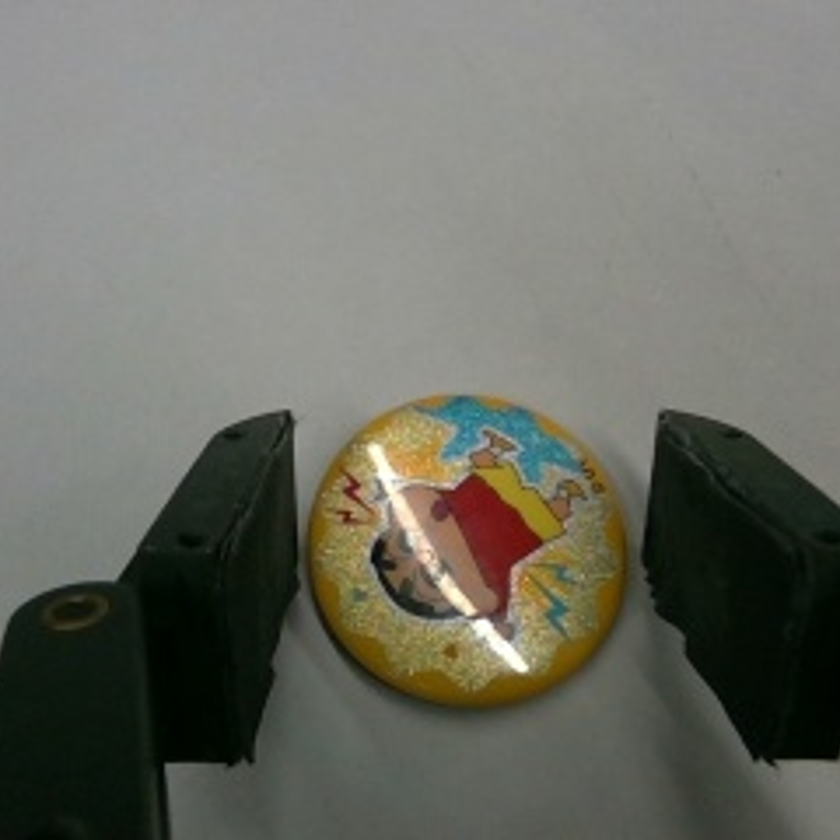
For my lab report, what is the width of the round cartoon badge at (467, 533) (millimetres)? 43 millimetres
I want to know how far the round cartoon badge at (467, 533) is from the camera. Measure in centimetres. 10.5 centimetres
